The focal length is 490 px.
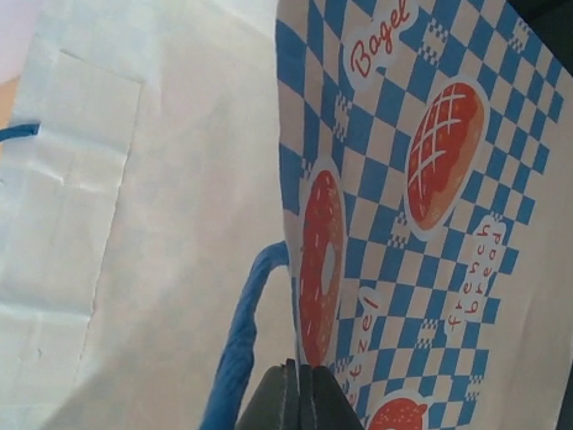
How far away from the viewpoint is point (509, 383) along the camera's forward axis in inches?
9.61

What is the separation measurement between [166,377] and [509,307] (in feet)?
0.556

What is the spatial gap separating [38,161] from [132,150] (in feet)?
0.137

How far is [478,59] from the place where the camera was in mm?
162

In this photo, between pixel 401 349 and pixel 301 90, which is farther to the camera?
pixel 401 349

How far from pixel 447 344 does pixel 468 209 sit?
0.059 meters

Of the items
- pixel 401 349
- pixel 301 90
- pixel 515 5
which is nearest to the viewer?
pixel 301 90

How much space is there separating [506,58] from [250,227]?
0.152 metres

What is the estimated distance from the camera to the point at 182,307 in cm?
24.4

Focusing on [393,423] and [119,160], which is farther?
[119,160]

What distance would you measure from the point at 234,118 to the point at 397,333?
14.6 centimetres

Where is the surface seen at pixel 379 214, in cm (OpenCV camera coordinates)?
(2.9, 0.0, 15.2)

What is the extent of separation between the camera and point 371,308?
0.164 m

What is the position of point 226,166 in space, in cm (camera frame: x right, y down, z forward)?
(-3.2, -2.6, 26.1)

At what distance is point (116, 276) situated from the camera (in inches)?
8.93

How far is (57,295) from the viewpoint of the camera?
21.2cm

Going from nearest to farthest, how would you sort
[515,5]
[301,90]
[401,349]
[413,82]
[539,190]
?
[301,90]
[413,82]
[401,349]
[539,190]
[515,5]

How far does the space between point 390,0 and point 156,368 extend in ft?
0.623

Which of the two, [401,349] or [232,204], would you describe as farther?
[232,204]

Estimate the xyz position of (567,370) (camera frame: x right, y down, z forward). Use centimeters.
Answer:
(16.6, 9.2, 28.3)

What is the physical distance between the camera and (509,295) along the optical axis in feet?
0.743

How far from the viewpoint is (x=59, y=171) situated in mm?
216

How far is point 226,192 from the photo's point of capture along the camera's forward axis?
0.856 feet
